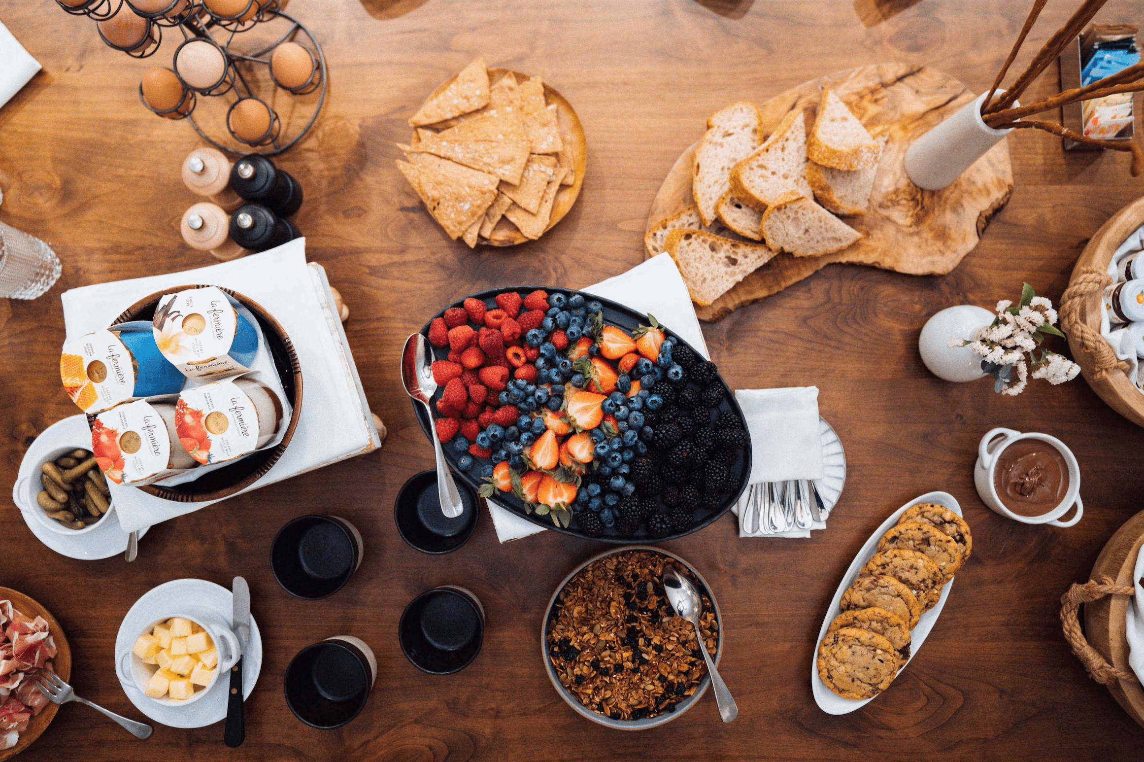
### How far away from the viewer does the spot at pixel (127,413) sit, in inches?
23.6 inches

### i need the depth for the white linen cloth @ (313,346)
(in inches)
27.8 inches

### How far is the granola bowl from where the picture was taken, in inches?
29.8 inches

